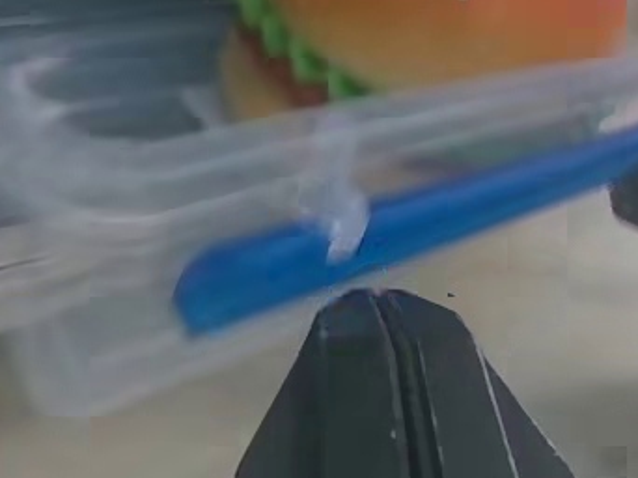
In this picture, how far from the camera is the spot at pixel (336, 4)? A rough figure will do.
approx. 7 inches
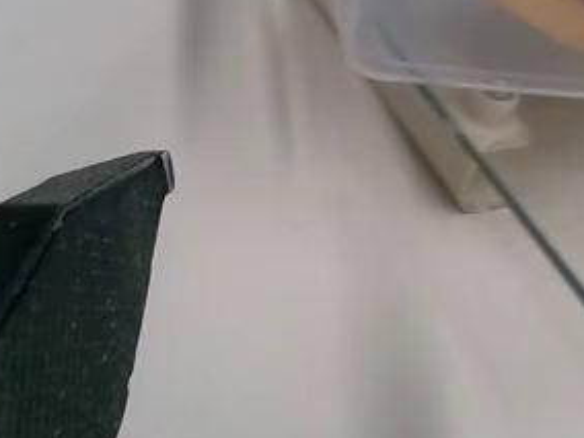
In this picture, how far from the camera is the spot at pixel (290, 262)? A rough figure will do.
approx. 8 inches
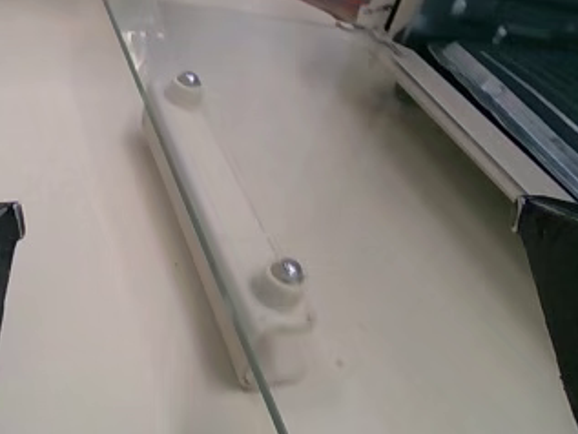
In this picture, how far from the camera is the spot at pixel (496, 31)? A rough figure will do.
approx. 15 inches
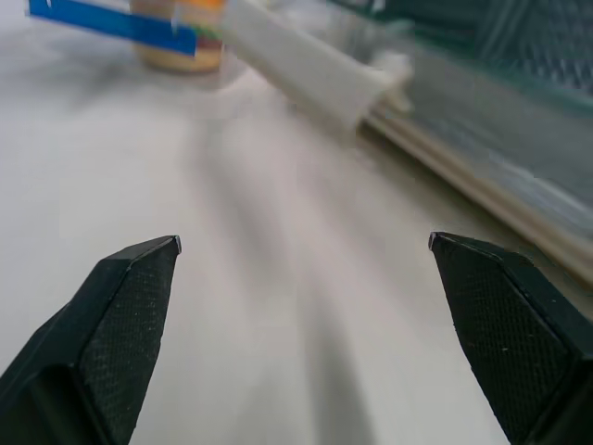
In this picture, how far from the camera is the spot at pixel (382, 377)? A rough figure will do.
approx. 5 inches
